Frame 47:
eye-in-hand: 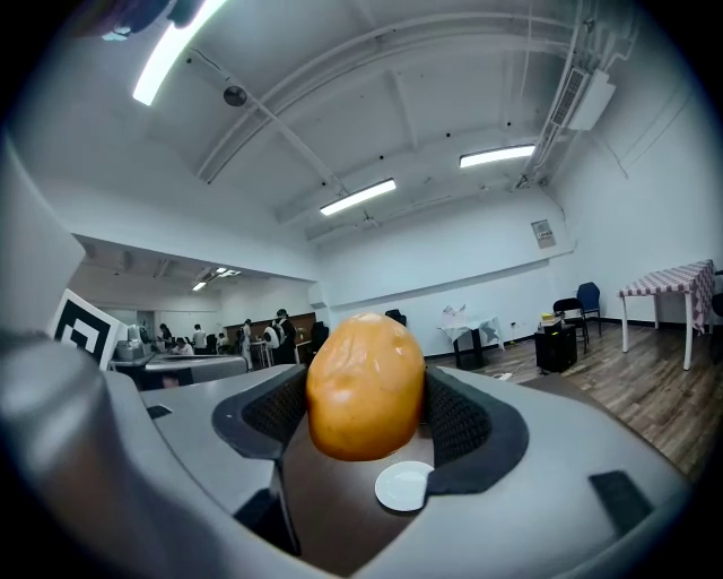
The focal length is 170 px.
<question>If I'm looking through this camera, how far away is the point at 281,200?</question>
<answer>3.06 m</answer>
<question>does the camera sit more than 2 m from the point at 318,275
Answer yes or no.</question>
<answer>yes</answer>
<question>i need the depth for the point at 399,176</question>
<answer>2.89 m</answer>
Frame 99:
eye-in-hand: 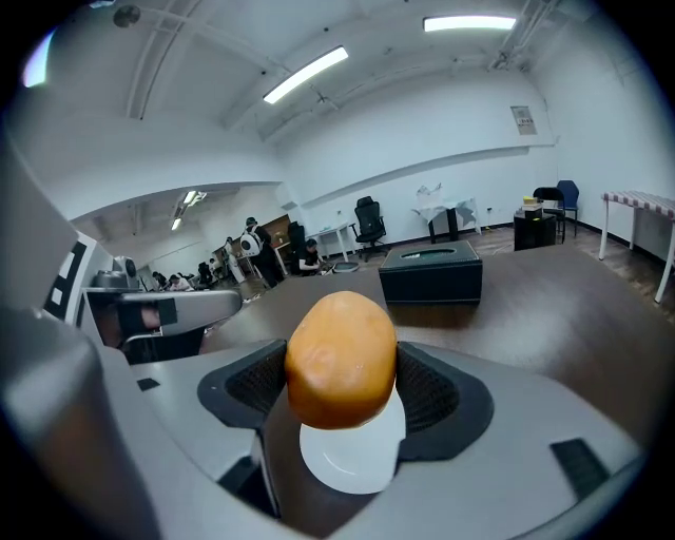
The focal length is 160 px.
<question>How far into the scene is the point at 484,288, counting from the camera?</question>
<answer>0.29 m</answer>
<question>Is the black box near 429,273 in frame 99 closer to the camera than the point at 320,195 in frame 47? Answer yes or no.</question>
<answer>yes</answer>
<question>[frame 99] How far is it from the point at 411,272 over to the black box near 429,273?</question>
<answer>0.04 m</answer>
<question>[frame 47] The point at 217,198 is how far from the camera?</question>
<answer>2.12 m</answer>
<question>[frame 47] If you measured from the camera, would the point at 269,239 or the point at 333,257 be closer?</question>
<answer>the point at 269,239</answer>
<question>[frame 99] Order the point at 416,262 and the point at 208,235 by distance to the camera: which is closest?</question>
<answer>the point at 416,262</answer>
